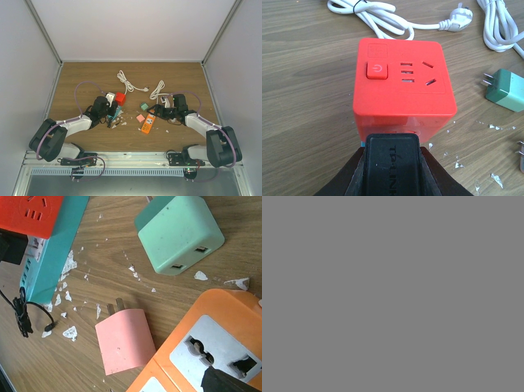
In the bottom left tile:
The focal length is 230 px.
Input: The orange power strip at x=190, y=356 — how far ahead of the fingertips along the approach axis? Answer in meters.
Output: Approximately 0.023 m
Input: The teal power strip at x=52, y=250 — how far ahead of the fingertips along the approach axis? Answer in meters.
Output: Approximately 0.198 m
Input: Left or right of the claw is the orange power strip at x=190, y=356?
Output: Right
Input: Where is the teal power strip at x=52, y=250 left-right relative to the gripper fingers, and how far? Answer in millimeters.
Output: 53 mm to the left
